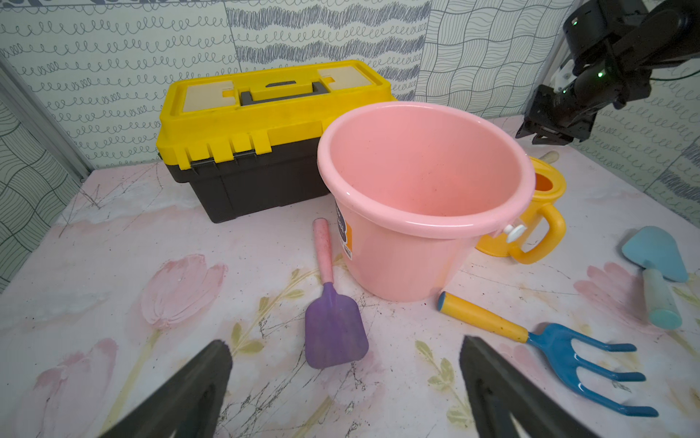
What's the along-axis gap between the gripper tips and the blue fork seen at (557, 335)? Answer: 14.1 cm.
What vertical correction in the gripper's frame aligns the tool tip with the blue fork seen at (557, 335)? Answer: 17.1 cm down.
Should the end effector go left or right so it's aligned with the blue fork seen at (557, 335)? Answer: Right.
